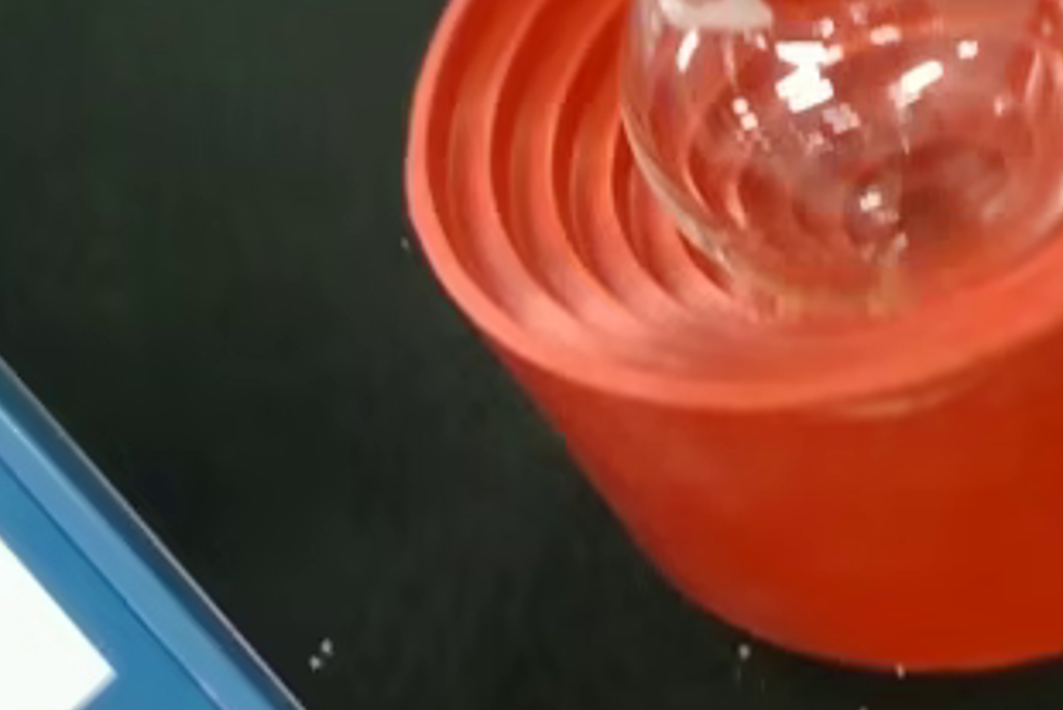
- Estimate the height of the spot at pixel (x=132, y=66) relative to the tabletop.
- About 0.0 cm
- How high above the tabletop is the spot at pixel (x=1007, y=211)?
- About 3.5 cm
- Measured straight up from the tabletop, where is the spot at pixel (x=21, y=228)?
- About 0.0 cm
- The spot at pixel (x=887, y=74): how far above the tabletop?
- About 4.9 cm
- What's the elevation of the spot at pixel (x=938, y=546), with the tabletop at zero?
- About 2.3 cm
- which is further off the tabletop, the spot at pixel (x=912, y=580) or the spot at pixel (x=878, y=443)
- The spot at pixel (x=878, y=443)
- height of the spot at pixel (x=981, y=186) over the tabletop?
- About 3.8 cm
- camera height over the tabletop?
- About 18.7 cm
